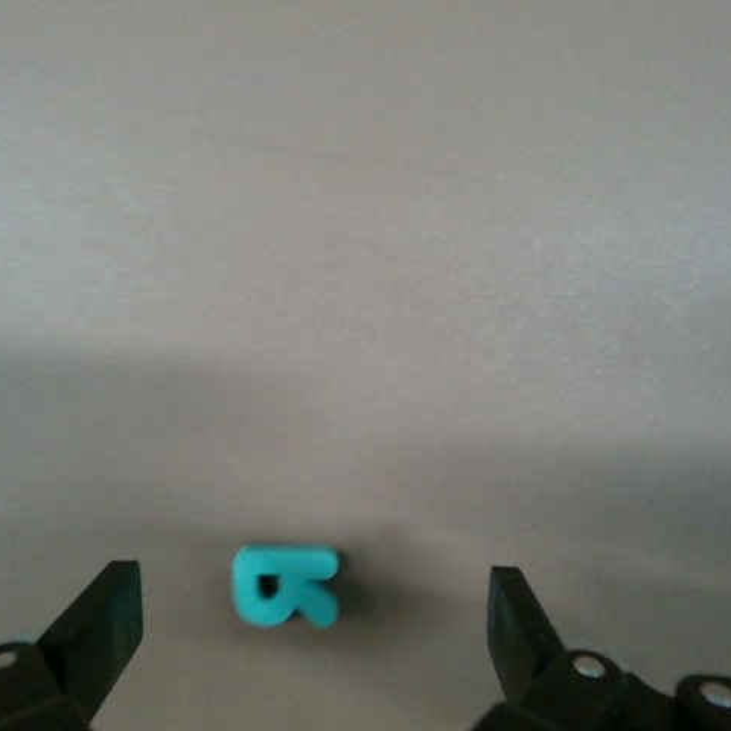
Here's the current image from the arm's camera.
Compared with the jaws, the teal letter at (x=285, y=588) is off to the left.
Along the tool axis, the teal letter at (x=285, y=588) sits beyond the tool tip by 27 mm.
